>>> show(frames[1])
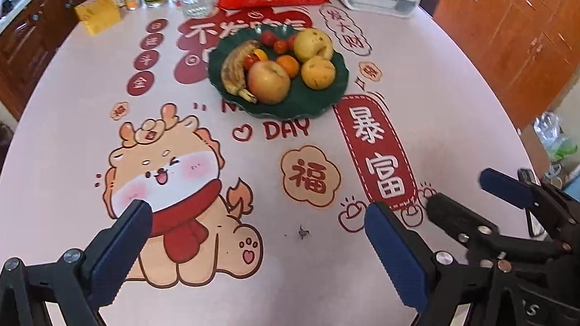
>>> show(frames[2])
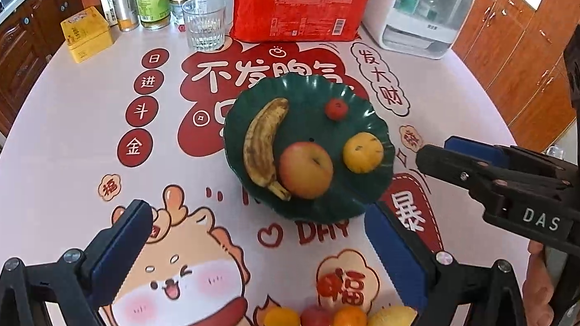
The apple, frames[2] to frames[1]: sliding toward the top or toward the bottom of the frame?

toward the top

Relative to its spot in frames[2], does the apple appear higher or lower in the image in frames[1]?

higher

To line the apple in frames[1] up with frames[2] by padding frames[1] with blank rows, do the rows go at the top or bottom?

top

